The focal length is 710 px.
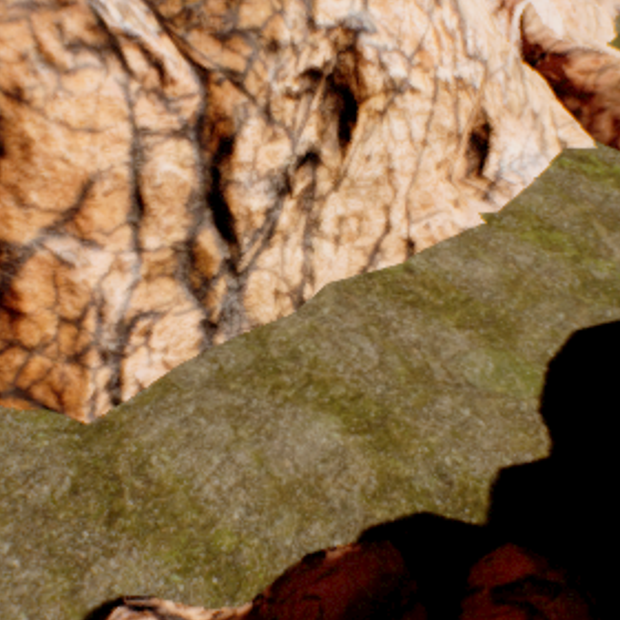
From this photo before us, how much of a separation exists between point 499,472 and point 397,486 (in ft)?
5.06

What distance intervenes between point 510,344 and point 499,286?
1.39 meters

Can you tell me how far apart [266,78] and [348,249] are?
355 cm

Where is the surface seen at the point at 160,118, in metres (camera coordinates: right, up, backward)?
(-2.10, 2.71, -9.97)

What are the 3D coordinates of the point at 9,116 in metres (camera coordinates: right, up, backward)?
(-4.01, 2.60, -9.49)

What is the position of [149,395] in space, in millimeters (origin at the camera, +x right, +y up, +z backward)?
(-2467, -1301, -10957)

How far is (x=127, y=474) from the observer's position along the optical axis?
10003mm

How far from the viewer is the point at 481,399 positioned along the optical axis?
11314mm

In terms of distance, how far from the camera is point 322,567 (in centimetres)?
915

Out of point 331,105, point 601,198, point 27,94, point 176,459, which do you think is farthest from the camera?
point 601,198

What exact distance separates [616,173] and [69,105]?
39.5 ft

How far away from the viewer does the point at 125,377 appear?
10770mm

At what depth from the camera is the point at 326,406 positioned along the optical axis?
36.2 feet

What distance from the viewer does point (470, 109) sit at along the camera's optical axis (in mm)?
12876

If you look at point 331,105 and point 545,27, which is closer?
point 331,105

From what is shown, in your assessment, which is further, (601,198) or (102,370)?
(601,198)

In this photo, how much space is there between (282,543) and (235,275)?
4.28m

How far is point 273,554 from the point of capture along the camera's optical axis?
938 centimetres

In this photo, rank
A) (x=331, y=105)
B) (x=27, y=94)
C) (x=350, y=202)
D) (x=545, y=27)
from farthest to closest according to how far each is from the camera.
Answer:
(x=545, y=27) > (x=350, y=202) > (x=331, y=105) > (x=27, y=94)

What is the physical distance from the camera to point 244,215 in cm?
1073

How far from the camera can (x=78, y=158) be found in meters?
9.77

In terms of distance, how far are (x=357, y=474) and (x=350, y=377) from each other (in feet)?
5.76

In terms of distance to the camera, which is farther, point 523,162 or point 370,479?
point 523,162
